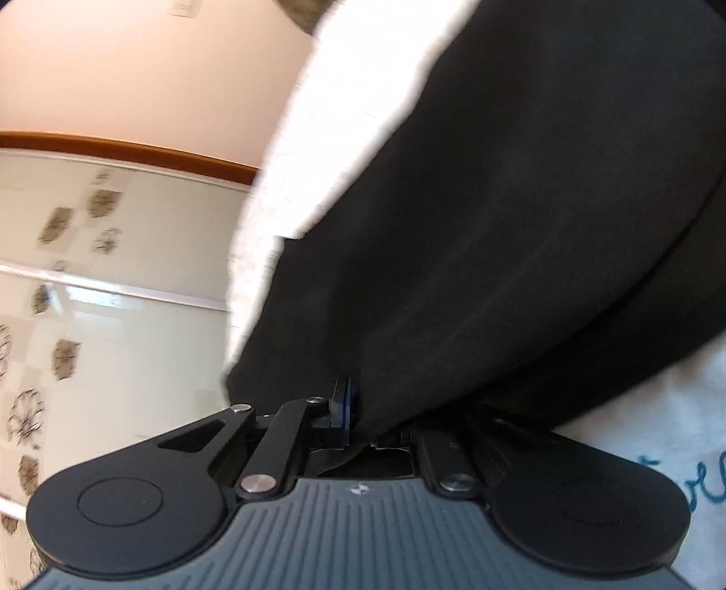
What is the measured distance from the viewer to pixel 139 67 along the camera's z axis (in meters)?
0.909

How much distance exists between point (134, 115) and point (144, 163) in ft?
0.807

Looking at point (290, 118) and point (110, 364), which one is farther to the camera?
point (110, 364)

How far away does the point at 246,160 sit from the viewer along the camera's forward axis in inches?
57.31

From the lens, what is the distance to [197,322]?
0.969 metres

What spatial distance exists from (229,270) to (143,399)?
0.564 meters

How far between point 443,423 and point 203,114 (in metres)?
1.587

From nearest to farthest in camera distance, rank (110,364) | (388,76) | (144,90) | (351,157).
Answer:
(388,76) < (351,157) < (110,364) < (144,90)

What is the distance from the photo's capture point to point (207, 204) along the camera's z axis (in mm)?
1299

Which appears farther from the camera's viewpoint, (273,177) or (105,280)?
(105,280)

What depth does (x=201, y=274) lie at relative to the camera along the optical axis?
108.8 centimetres

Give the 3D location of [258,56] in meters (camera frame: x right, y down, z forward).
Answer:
(-0.412, -0.994, 1.031)

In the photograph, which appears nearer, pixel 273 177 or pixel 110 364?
pixel 273 177

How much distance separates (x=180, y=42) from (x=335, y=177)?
4.341 ft

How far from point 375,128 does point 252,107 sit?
1.344m

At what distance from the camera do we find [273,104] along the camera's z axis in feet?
4.059

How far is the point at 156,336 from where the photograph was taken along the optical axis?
0.875 m

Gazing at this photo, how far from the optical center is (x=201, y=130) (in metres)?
1.257

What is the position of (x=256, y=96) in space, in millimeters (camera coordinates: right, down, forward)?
(-449, -893, 1187)

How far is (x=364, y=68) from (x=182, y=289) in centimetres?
98.7

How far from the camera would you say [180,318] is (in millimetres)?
945

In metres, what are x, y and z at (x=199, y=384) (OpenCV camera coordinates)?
(-0.465, 0.221, 0.871)

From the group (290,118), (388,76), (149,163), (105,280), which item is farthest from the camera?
(149,163)
